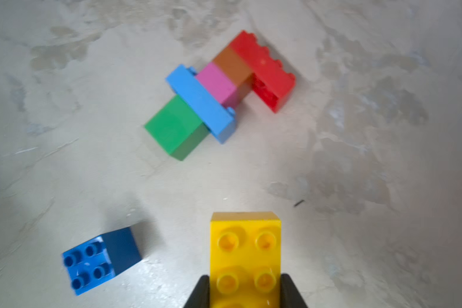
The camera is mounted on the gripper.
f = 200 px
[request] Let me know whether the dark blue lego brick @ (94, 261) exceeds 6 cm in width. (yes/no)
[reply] no
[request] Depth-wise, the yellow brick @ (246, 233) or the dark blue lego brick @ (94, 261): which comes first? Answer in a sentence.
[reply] The yellow brick @ (246, 233) and the dark blue lego brick @ (94, 261) differ in depth, and the closer of them is the yellow brick.
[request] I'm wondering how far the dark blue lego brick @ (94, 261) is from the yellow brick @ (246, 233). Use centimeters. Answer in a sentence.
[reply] Between the yellow brick @ (246, 233) and the dark blue lego brick @ (94, 261), the distance is 13.4 cm.
